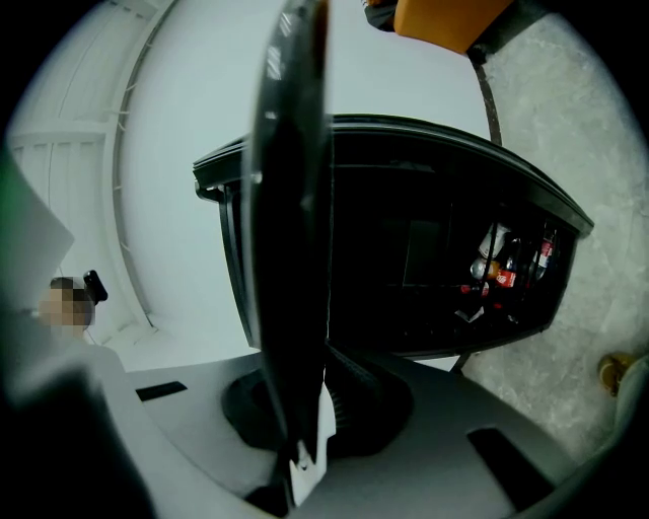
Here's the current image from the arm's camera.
How far does the camera sit from the spot at column 240, row 299? Tell me briefly.
=> Maybe 11 inches.
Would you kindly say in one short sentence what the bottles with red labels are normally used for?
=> They are normally used to hold drinks.
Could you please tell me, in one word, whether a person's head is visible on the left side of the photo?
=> Yes
what is the distance from camera to the point at column 370, row 238 minus the distance to the spot at column 238, row 210
Tell me briefly.
=> Just about 10 inches.
Compare the depth of the spot at column 206, row 166 and the spot at column 235, row 191; which is closer to the camera? Tell me briefly.
=> The closer one is the spot at column 206, row 166.
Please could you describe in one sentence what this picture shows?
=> A wide-angle view from a gripper shows an open black cabinet-like unit with drinks inside, beside a white wall and a grey floor, with a person at the left.
